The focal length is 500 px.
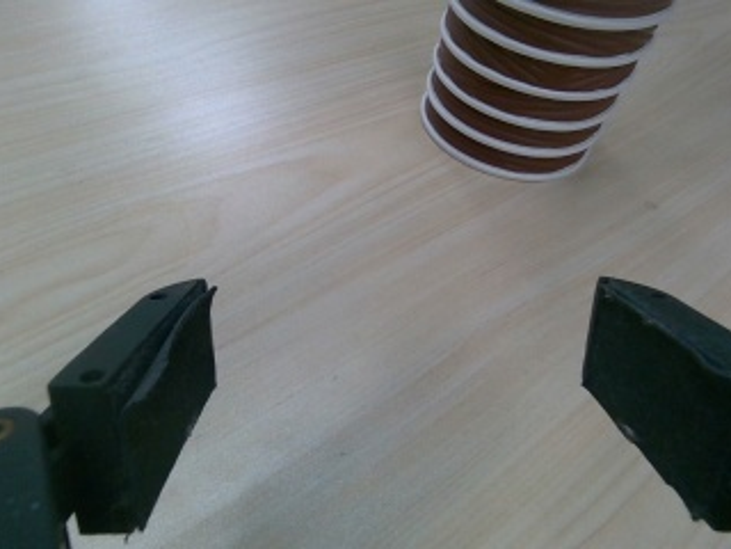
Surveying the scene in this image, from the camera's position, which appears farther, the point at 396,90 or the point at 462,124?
the point at 396,90

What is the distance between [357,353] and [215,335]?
49 millimetres

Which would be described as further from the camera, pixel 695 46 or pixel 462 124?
pixel 695 46

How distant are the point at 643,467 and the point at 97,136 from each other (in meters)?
0.252

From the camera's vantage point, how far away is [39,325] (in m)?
0.163

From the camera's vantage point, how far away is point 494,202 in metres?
0.225

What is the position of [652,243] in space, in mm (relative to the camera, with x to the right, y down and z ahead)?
(127, -14, 222)

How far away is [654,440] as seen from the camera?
8.1 centimetres

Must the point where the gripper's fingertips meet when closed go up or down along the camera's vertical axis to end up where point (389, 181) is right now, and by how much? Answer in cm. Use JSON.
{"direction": "up", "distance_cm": 4.9}

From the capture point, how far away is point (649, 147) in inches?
10.45

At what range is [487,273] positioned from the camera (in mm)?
199

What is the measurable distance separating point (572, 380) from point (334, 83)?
190mm

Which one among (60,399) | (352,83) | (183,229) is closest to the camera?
(60,399)

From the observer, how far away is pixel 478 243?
8.23 inches

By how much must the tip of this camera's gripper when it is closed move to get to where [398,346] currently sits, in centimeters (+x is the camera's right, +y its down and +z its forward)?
(0.5, 1.8, 6.1)

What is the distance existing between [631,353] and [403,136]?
0.183m

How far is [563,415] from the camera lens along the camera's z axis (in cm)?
16.7

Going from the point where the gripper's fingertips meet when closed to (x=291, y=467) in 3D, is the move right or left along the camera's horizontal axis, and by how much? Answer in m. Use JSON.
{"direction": "left", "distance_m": 0.028}

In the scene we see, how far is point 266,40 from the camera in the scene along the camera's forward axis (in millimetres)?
287

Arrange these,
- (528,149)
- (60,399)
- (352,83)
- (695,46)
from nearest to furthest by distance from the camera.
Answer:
(60,399)
(528,149)
(352,83)
(695,46)

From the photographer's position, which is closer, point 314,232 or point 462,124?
point 314,232

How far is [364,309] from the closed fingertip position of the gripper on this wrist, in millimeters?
69

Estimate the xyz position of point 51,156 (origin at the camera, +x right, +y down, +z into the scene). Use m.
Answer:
(-0.136, -0.051, 0.210)

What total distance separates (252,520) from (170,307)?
0.272ft

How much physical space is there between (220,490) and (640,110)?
293 mm

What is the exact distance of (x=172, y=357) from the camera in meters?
0.077

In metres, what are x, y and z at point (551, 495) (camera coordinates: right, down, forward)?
(0.056, 0.066, 0.150)
